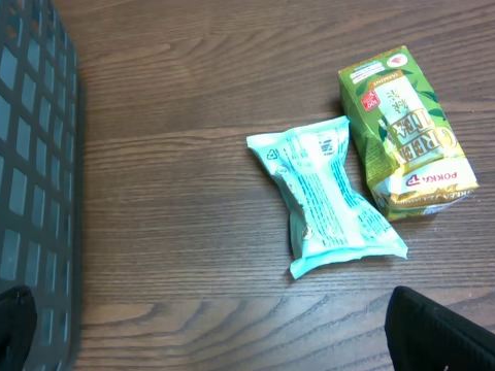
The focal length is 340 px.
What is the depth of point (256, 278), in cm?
26.9
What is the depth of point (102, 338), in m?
0.269
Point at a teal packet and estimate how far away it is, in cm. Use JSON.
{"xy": [341, 232], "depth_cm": 23.7}
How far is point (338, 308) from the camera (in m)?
0.251
